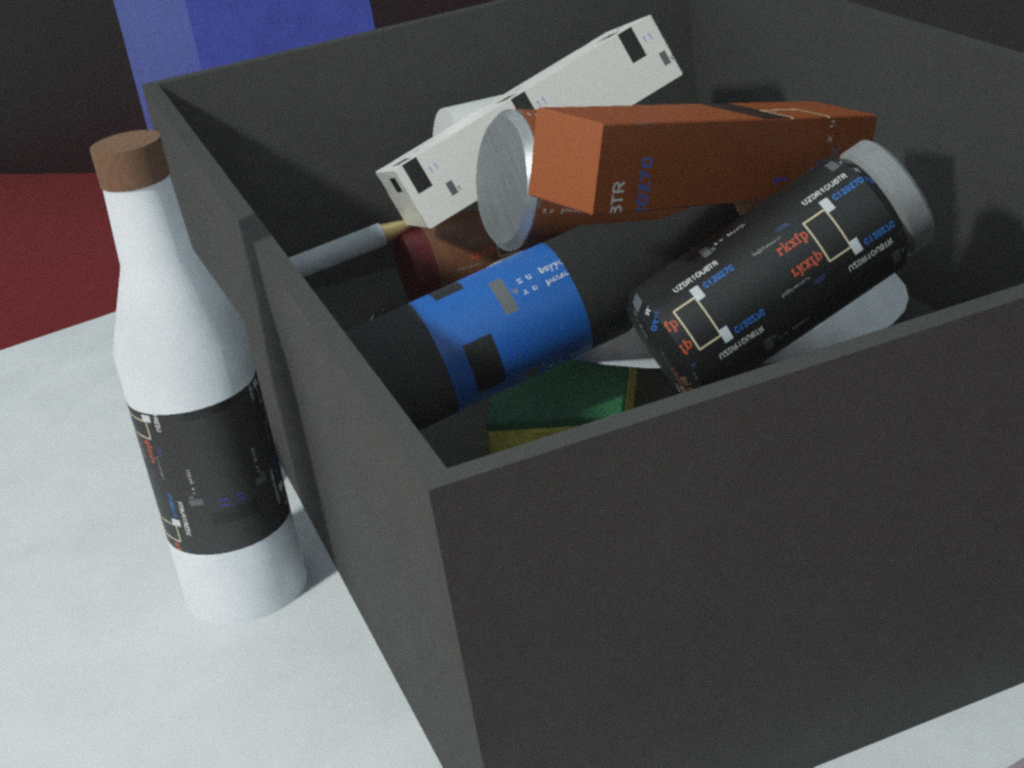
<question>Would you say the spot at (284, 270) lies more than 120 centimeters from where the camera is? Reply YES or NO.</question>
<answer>NO.</answer>
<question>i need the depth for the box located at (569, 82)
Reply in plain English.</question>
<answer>87.1 centimeters from the camera.</answer>
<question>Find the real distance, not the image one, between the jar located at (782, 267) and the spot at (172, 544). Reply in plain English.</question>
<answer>Estimated: 31.4 centimeters.</answer>
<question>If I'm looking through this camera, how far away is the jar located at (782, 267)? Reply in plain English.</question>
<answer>It's about 69.6 centimeters away.</answer>
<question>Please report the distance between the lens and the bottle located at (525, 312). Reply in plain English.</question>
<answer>73.3 centimeters from the camera.</answer>
